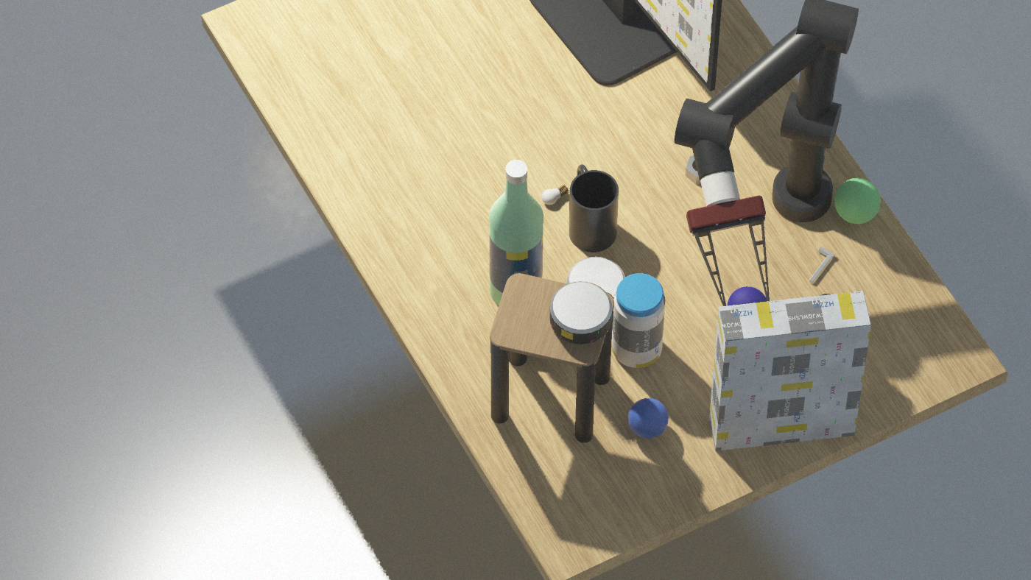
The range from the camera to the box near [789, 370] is 5.1 metres.
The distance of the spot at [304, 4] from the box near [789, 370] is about 1.1 metres.
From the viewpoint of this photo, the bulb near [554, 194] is 5.4 metres away.
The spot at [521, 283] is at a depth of 5.1 metres.
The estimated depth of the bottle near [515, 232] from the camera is 5.2 metres.
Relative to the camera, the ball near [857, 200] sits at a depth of 5.4 metres.
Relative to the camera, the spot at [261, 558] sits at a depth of 5.9 metres.
